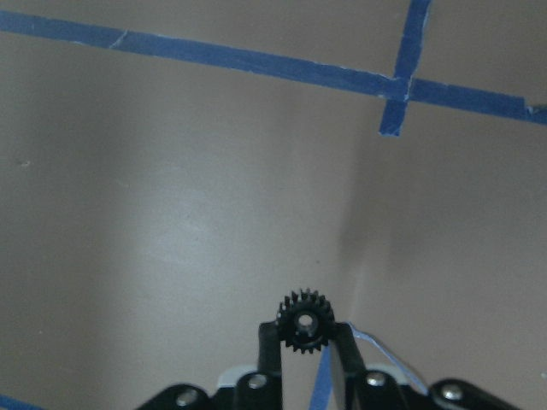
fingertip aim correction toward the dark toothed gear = 0.1 inches to the right; 0.2 inches up
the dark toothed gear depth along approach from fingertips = 0.3 inches
